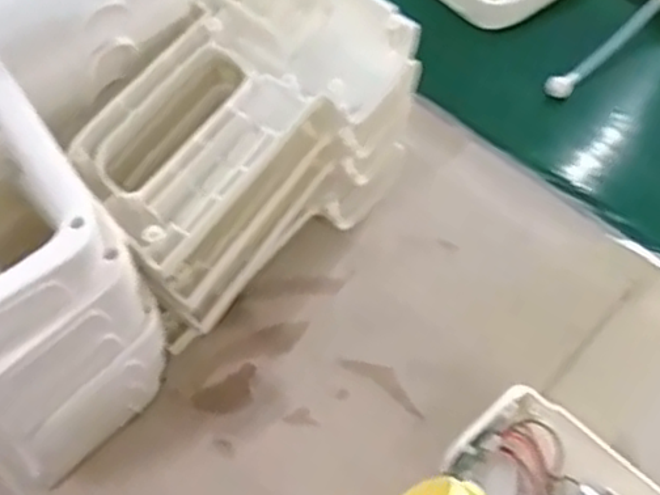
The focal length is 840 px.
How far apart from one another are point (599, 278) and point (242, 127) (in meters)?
0.226

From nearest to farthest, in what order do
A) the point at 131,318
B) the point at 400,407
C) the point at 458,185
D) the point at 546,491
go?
1. the point at 131,318
2. the point at 546,491
3. the point at 400,407
4. the point at 458,185

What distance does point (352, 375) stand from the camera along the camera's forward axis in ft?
1.557

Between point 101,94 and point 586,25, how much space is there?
1.219 ft

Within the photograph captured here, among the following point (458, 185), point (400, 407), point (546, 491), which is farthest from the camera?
point (458, 185)

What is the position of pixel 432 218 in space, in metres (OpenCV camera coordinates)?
(0.063, -0.019, 0.518)

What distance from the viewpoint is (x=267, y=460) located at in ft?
1.475

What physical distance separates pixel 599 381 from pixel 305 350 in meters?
0.161

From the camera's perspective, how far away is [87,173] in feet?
1.359

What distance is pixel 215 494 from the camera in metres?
0.441

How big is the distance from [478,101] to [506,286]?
0.681ft

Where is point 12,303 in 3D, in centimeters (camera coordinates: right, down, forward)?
(-11.8, 2.0, 31.4)

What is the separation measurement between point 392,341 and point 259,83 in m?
0.164

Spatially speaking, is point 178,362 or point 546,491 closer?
point 546,491

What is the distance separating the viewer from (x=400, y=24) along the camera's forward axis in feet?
1.412

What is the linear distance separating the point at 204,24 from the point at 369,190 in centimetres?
14.5

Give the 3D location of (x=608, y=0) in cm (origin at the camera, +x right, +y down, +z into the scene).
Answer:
(20.8, -18.5, 62.2)

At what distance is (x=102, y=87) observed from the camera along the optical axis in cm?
44.1

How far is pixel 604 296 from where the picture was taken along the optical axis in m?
0.486

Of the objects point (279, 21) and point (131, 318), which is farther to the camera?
point (279, 21)

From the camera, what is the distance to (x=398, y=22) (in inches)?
16.94

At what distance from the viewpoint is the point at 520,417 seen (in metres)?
0.432

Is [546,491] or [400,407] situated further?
[400,407]
